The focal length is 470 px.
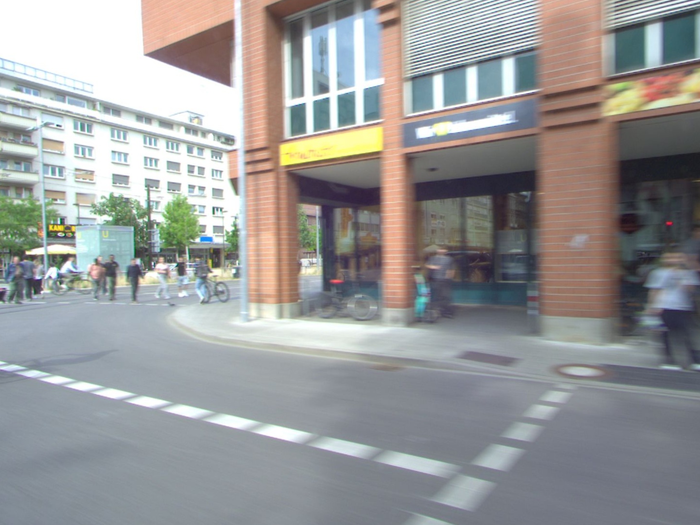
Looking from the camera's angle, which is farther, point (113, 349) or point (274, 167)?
point (274, 167)

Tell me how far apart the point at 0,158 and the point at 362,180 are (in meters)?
54.0

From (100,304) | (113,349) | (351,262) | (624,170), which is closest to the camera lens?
(113,349)

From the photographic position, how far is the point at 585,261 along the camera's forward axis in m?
7.89

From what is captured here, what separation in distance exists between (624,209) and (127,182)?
63.5 metres

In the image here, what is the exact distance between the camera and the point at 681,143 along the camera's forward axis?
934 cm

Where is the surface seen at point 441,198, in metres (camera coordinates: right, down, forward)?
(2.73, -1.83, 13.92)

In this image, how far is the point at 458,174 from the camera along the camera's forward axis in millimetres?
12658

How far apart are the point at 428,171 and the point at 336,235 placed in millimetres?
4881

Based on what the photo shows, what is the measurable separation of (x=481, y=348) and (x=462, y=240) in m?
6.14

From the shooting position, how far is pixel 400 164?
10272 millimetres

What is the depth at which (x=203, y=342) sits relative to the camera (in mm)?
9932

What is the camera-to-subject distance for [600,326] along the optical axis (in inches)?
306

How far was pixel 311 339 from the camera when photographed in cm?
943

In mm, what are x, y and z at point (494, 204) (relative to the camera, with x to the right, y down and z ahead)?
(4042, -1567, 12949)

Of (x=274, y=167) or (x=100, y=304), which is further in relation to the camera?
(x=100, y=304)

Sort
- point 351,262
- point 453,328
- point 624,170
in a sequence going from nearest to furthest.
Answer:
point 453,328, point 624,170, point 351,262

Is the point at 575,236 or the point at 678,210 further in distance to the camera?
the point at 678,210

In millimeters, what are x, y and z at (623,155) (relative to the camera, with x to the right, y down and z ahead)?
(6277, -2352, 10445)

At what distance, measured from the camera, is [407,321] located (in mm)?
10285

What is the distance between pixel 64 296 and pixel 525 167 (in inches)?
787

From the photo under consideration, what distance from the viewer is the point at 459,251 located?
44.8ft

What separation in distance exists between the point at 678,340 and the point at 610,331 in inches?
60.2
